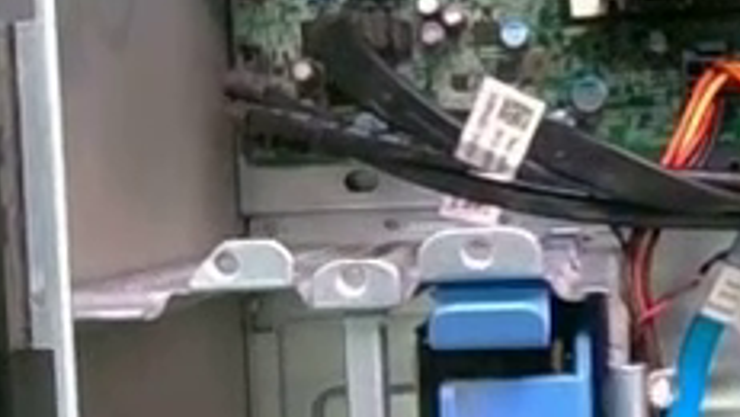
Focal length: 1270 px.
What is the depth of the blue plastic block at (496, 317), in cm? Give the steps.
Physical size ~ 1.6 cm
Edge pixels: (430, 317), (549, 317)
Size in the image = 549 - 430 = 119 px
Distance from the camera = focal length * physical size / size in the image = 1270 * 1.6 / 119 = 17.1 cm
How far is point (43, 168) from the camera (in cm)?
17.1
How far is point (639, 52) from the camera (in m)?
0.312
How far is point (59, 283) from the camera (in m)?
0.171
